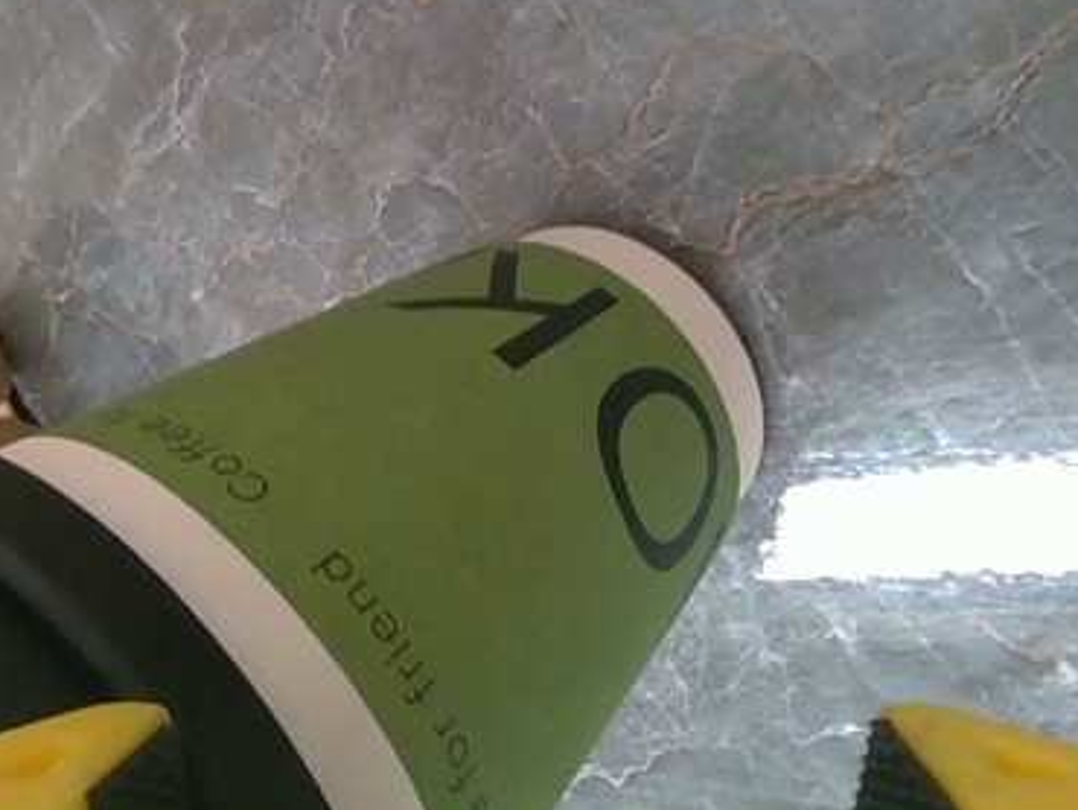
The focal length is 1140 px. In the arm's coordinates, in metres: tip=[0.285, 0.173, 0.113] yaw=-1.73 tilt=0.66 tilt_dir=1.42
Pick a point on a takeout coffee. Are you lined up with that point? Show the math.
Takeout coffee: pixel (453, 514)
Where the gripper would land if it went straight down: (941, 329)
Offset right in the picture ≈ -0.027 m
Offset up in the picture ≈ 0.000 m
Picture right, in the arm's axes = (cos(yaw), sin(yaw)) = (cos(-1.73), sin(-1.73)) = (-0.159, -0.987)
Picture up, in the arm's axes = (-sin(yaw), cos(yaw)) = (0.987, -0.159)
Move = offset right * picture right + offset up * picture up = -0.027 * (-0.159, -0.987) + 0.000 * (0.987, -0.159) = (0.004, 0.027) m
Goal = tip + move = (0.285, 0.173) + (0.004, 0.027) = (0.289, 0.200) m
Length of the move = sqrt(0.004^2 + 0.027^2) = 0.027 m
Lined up (within 0.02 m)? 0.027 >= 0.02, so no
